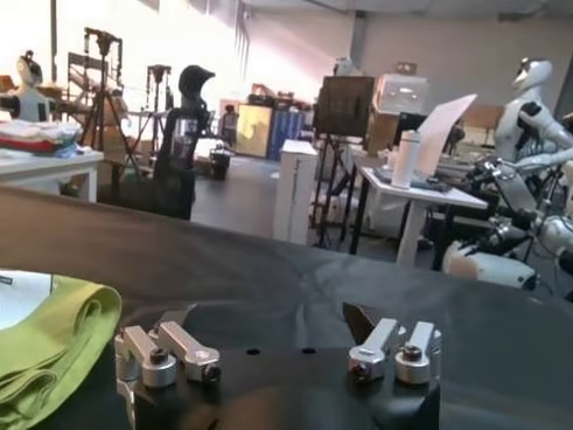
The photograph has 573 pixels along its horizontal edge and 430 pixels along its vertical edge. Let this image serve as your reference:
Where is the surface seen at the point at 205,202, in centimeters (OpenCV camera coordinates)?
(-85.6, -12.9, 401.7)

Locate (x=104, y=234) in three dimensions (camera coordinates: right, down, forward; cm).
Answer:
(-27.1, 2.8, 55.0)

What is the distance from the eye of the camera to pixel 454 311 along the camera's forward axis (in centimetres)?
49.4

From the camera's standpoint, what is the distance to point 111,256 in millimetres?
483

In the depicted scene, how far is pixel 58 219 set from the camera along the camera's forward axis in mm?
578

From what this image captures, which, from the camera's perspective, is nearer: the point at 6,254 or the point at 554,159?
the point at 6,254

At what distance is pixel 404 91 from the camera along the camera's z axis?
6935 millimetres

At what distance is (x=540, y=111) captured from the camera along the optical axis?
241.6 centimetres

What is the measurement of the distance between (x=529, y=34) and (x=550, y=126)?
609.3 cm

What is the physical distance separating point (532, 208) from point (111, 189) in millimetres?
2508

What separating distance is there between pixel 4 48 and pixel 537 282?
17.666 ft

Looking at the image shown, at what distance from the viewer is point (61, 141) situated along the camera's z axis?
110.4 cm

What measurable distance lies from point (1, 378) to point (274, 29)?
7.34 metres

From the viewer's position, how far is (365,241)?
347.8cm

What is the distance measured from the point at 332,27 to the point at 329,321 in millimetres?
7226

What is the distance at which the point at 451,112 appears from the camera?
239.8 cm

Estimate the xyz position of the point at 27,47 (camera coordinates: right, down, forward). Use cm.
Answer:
(-301.2, -194.9, 423.2)

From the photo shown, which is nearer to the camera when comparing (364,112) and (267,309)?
(267,309)

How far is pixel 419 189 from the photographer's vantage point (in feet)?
4.59

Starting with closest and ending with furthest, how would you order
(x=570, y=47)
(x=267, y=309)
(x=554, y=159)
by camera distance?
(x=267, y=309)
(x=554, y=159)
(x=570, y=47)

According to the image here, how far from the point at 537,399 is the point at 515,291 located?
0.28m

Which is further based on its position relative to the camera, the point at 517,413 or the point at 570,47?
the point at 570,47

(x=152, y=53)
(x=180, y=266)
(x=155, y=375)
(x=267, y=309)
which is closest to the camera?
(x=155, y=375)
